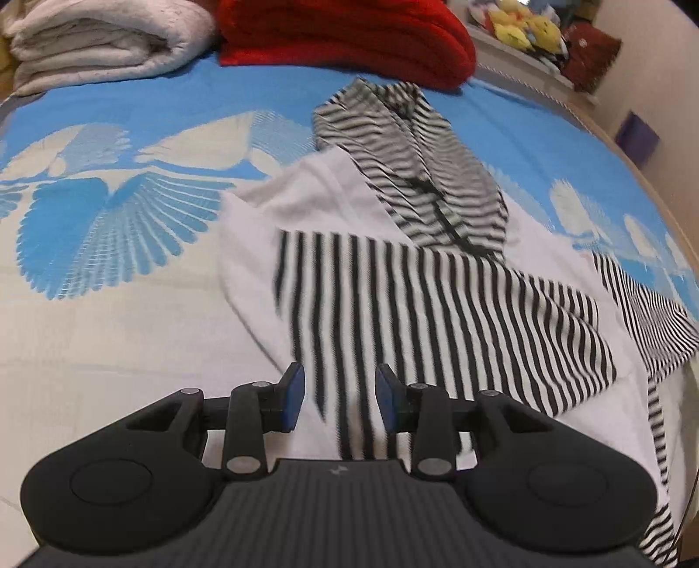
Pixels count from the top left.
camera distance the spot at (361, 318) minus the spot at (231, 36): -22 centimetres
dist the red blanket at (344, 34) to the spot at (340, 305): 58 centimetres
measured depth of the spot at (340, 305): 25 centimetres
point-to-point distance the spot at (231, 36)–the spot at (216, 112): 26 centimetres
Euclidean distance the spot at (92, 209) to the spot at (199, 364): 22 centimetres
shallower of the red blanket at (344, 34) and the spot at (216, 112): the spot at (216, 112)
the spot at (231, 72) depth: 48 centimetres
